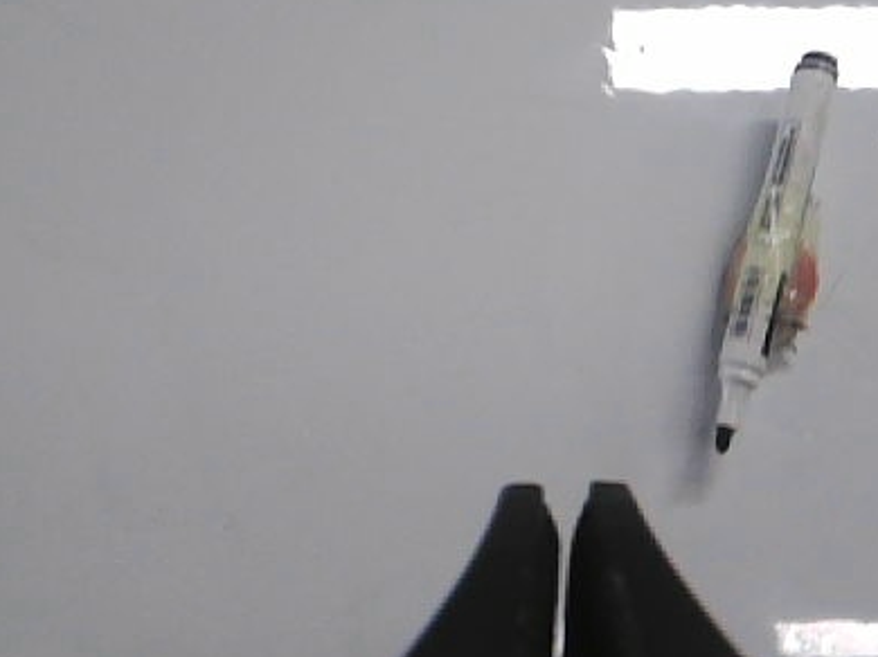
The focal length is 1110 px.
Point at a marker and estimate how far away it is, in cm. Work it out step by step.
Position in the image: (773, 280)
Endpoints: (721, 451), (836, 65)
Apparent size = √((836 - 721)² + (451 - 65)²) = 403 px
Actual size ≈ 13.3 cm
Distance = focal length × actual size / apparent size = 1110 × 13.3 / 403 = 36.6 cm
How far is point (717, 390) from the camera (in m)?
0.356
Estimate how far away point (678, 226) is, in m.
0.375
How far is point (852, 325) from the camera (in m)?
0.369
